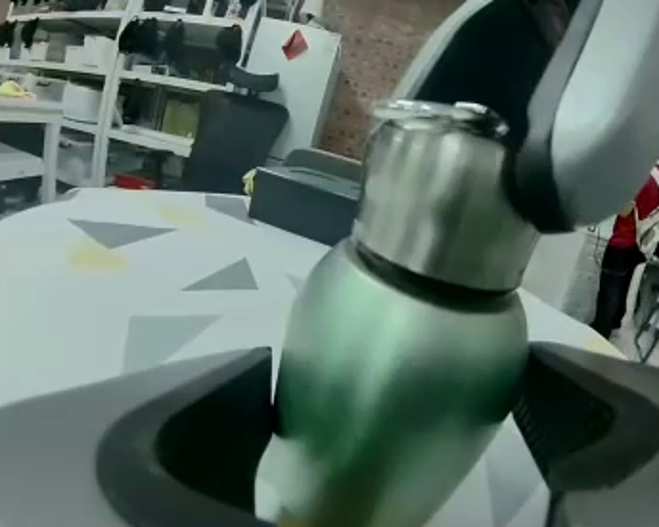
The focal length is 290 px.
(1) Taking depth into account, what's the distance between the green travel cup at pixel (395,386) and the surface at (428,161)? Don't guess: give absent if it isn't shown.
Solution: Approx. 64 millimeters.
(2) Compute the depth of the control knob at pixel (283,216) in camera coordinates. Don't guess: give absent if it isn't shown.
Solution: absent
